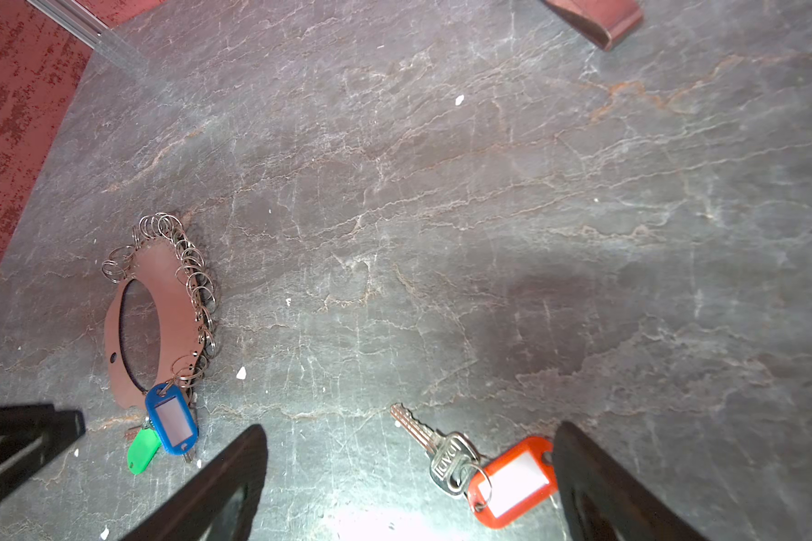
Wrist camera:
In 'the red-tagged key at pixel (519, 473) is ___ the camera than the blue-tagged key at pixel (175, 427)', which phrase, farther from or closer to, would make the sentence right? closer to
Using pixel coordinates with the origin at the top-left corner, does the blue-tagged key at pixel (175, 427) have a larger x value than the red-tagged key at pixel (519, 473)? no
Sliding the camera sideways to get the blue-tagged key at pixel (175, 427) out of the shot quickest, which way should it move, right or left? right
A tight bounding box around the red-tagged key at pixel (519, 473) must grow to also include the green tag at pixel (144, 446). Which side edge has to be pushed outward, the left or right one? left
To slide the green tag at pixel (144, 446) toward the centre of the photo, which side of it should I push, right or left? left
